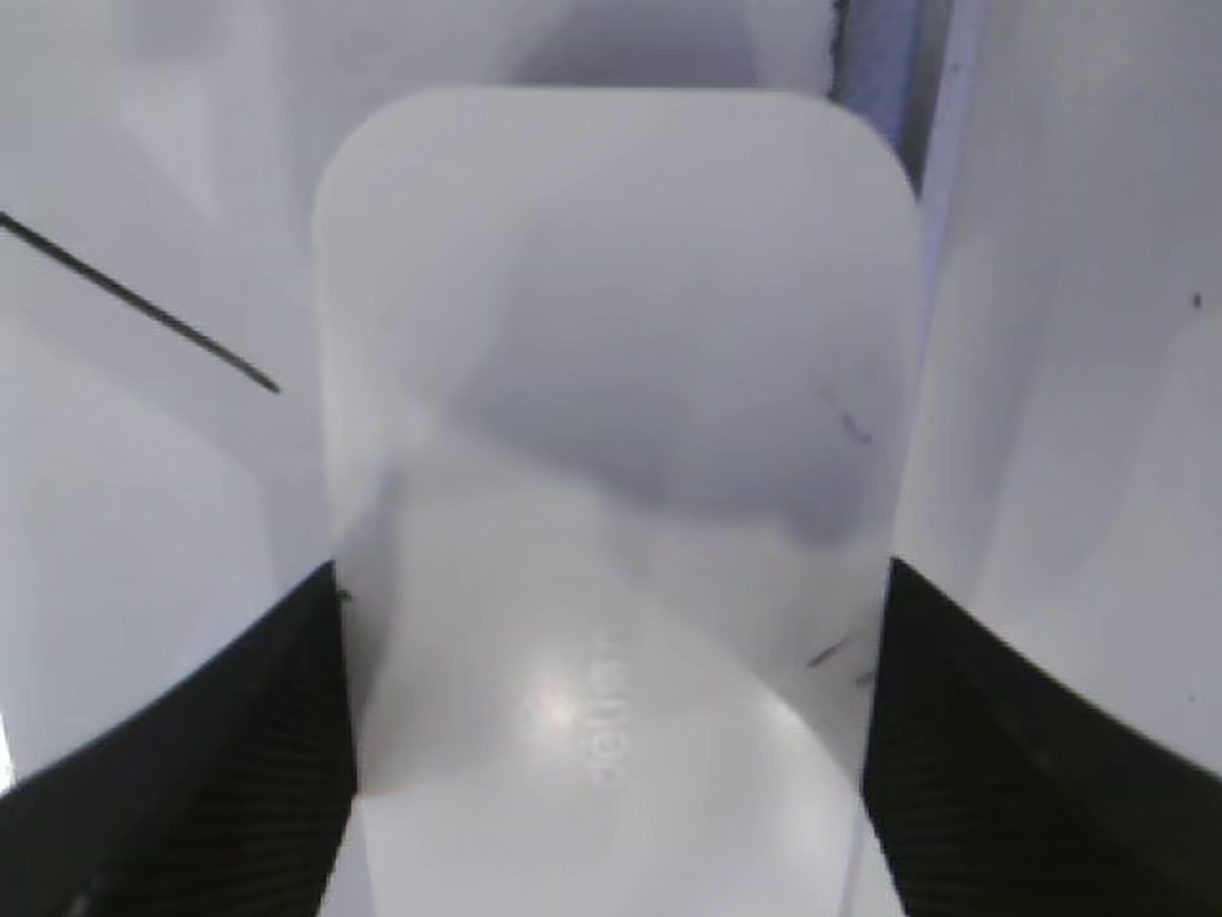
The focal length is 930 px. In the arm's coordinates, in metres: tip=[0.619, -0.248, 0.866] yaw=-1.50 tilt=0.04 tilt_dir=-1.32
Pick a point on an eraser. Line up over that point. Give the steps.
Eraser: at (611, 497)
Going straight down, the gripper lands at: (606, 620)
Error right in the image ~ 0.000 m
Error up in the image ~ 0.024 m
Image right, in the arm's axes = (cos(yaw), sin(yaw)) = (cos(-1.50), sin(-1.50)) = (0.071, -0.997)
Image up, in the arm's axes = (-sin(yaw), cos(yaw)) = (0.997, 0.071)
Move = error right * image right + error up * image up = 0.000 * (0.071, -0.997) + 0.024 * (0.997, 0.071) = (0.024, 0.002) m
New position = tip + move = (0.619, -0.248) + (0.024, 0.002) = (0.643, -0.246) m
Length of the move = sqrt(0.024**2 + 0.002**2) = 0.024 m
Lined up before the move (within 0.02 m)? 0.024 >= 0.02, so no
